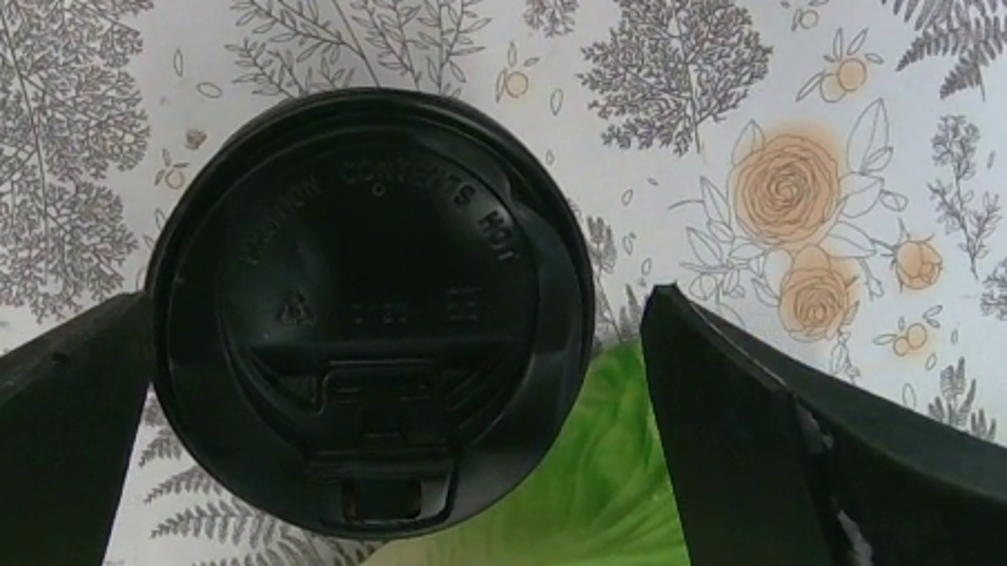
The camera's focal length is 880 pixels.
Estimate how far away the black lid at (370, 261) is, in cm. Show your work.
True span ≈ 8.7 cm
Endpoints: (370, 90), (370, 535)
Span in the image = 535 - 90 = 445 px
Depth = focal length · true span / span in the image = 880 · 8.7 / 445 = 17.2 cm
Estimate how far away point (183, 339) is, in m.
0.159
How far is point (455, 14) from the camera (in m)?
0.273
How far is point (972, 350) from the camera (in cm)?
31.2
